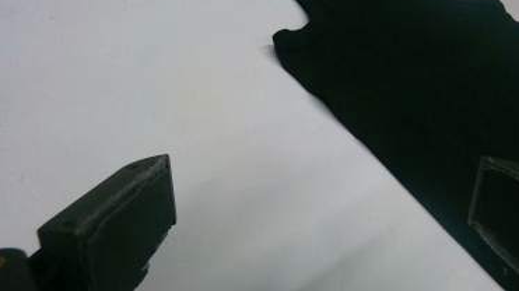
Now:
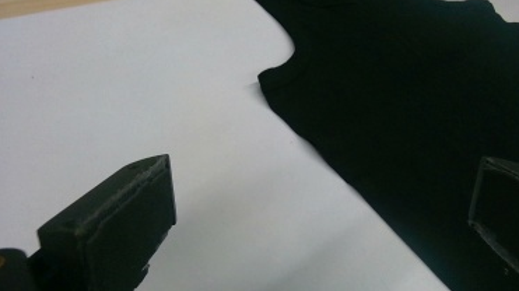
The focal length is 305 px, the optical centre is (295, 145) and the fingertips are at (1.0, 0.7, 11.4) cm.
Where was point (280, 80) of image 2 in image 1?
[293, 43]
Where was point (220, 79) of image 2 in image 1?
[234, 38]
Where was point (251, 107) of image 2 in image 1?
[264, 65]
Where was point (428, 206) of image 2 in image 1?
[438, 165]
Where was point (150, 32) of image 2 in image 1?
out of view
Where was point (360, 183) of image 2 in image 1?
[369, 138]
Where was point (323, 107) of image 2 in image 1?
[335, 70]
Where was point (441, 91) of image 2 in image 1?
[451, 69]
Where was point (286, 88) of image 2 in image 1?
[299, 51]
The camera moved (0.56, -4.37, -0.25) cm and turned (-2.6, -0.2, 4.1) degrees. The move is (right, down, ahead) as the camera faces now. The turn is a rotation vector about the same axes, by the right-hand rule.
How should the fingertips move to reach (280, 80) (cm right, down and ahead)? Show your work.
In image 1: (293, 43)
Lens distortion: small
Without the rotation = (293, 43) rotated by (2.6, 0.2, -4.1) degrees = (286, 28)
Disparity in y = 28 − 80 = -52 px
Pixels from centre = 28 − 145 = -117 px
Depth = (focal length × move down − pixels from centre × move ahead) ÷ disparity = (305 × (-4.37) − (-117) × (-0.25)) ÷ (-52) = (-1332.85 − 29.25) ÷ (-52) = -1362.1 ÷ (-52) = 26.2 cm
Right of the camera = (x − centre x) × depth ÷ focal length = (280 − 295) × 26.2 ÷ 305 = -1.3 cm
Down from the camera = (y − centre y) × depth ÷ focal length = (80 − 145) × 26.2 ÷ 305 = -5.6 cm
Offset = (right, down, depth) − fingertips = (-1.3, -5.6, 26.2) − (1.0, 0.7, 11.4) = (-2.3, -6.3, 14.8) cm
Between the fingers? no
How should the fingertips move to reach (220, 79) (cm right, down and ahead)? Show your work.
In image 1: (234, 38)
Lens distortion: small
Without the rotation = (234, 38) rotated by (2.6, 0.2, -4.1) degrees = (226, 27)
Disparity in y = 27 − 79 = -52 px
Pixels from centre = 27 − 145 = -118 px
Depth = (focal length × move down − pixels from centre × move ahead) ÷ disparity = (305 × (-4.37) − (-118) × (-0.25)) ÷ (-52) = (-1332.85 − 29.5) ÷ (-52) = -1362.35 ÷ (-52) = 26.2 cm
Right of the camera = (x − centre x) × depth ÷ focal length = (220 − 295) × 26.2 ÷ 305 = -6.4 cm
Down from the camera = (y − centre y) × depth ÷ focal length = (79 − 145) × 26.2 ÷ 305 = -5.7 cm
Offset = (right, down, depth) − fingertips = (-6.4, -5.7, 26.2) − (1.0, 0.7, 11.4) = (-7.4, -6.4, 14.8) cm
Between the fingers? no
